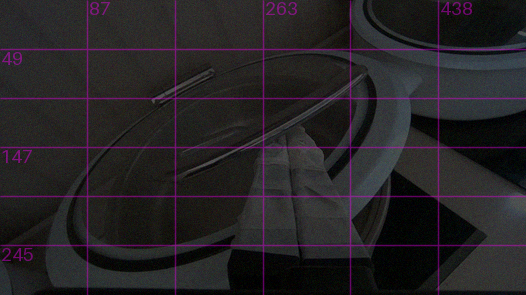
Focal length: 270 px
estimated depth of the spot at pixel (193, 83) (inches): 17.4
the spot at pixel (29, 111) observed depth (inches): 15.0
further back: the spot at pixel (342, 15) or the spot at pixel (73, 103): spot at pixel (342, 15)
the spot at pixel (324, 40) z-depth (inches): 24.1
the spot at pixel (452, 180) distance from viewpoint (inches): 14.4
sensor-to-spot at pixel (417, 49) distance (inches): 14.0
